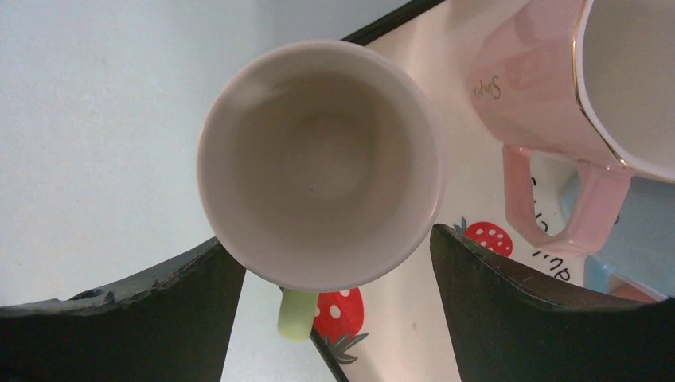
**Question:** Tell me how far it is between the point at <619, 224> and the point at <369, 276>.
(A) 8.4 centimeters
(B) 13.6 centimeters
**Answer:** B

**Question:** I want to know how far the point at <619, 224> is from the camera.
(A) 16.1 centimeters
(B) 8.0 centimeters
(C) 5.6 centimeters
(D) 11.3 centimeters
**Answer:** A

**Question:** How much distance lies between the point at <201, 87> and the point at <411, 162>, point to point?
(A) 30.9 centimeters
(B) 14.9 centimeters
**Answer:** B

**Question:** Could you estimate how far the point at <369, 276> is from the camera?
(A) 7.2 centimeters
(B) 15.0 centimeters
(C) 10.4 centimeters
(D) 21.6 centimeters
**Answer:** C

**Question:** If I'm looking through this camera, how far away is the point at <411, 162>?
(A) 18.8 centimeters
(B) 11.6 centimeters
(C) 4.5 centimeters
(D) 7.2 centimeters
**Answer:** B

